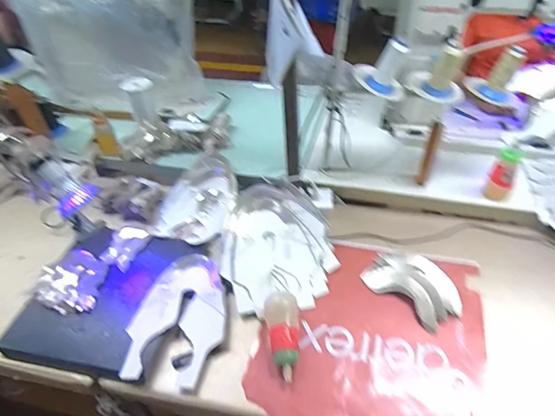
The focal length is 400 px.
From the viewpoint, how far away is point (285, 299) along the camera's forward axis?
759 mm

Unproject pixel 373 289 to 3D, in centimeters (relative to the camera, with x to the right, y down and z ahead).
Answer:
(19.8, 16.8, 80.5)

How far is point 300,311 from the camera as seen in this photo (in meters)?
0.777

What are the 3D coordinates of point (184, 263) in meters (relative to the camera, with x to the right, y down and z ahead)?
(-0.193, 0.116, 0.842)

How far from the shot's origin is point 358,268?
0.847 meters

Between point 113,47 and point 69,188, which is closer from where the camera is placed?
point 69,188

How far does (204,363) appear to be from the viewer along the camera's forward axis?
2.369 ft

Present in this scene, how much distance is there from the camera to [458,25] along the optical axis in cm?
98.0

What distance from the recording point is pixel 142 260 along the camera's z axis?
34.79 inches

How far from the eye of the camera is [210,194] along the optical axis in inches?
40.24

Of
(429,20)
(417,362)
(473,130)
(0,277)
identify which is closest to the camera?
(417,362)

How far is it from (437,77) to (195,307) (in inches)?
27.90

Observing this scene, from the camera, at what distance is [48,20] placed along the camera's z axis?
1225 mm

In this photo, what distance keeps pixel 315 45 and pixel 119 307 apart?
25.75 inches

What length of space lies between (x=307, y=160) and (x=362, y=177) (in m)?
0.156

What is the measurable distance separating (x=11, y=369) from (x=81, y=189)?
1.146 ft

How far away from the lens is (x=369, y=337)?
28.99 inches

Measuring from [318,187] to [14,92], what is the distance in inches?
36.94

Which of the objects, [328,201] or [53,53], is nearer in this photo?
[328,201]

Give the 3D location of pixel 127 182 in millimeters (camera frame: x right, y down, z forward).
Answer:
(-388, -66, 1060)

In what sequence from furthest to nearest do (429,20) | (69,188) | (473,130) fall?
(473,130), (429,20), (69,188)

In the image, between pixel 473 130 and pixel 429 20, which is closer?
pixel 429 20

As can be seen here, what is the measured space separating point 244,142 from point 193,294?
25.71 inches
